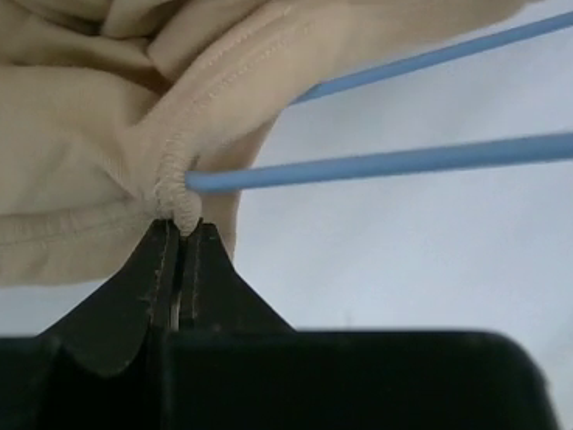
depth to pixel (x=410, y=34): 211 mm
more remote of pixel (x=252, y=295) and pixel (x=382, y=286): pixel (x=382, y=286)
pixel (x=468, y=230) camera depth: 312 mm
